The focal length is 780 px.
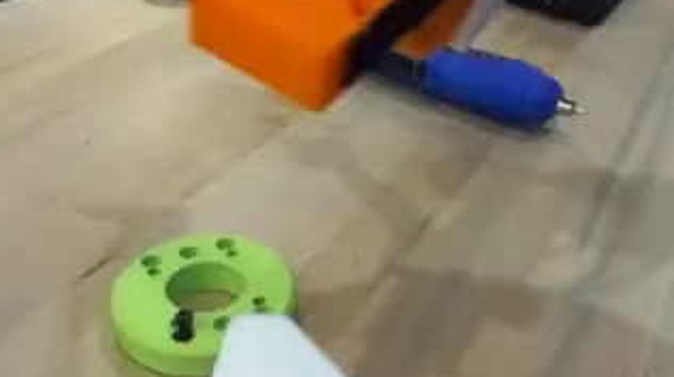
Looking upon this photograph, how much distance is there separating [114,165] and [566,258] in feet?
0.957

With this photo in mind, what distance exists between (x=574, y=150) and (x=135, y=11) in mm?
411

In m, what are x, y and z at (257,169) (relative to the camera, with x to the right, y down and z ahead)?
(-0.051, -0.012, 0.521)

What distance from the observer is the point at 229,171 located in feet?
1.698

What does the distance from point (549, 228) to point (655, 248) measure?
0.068 meters

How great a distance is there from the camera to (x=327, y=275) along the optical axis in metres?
0.435

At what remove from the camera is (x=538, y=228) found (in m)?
0.481

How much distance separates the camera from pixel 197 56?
0.660m

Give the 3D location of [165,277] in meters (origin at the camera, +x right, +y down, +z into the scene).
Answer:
(-0.084, 0.045, 0.397)

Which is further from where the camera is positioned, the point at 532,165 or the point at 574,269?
the point at 532,165

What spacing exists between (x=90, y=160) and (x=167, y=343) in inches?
7.89

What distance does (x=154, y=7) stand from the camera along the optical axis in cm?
74.2

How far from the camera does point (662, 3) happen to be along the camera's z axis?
0.858 m

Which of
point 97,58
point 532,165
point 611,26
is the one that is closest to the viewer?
point 532,165

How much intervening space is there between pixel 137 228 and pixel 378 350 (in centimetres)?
16.5

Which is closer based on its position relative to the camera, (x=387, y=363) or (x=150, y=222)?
(x=387, y=363)

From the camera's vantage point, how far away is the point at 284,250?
1.481 feet

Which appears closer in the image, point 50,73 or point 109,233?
point 109,233

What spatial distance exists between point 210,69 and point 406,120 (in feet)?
0.548

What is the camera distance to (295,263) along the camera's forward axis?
44.2 cm

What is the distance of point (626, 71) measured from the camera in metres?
0.692

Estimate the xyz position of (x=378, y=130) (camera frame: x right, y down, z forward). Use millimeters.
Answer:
(31, -42, 574)

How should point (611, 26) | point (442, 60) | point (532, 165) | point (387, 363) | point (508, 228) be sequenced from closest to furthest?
point (387, 363) → point (508, 228) → point (532, 165) → point (442, 60) → point (611, 26)
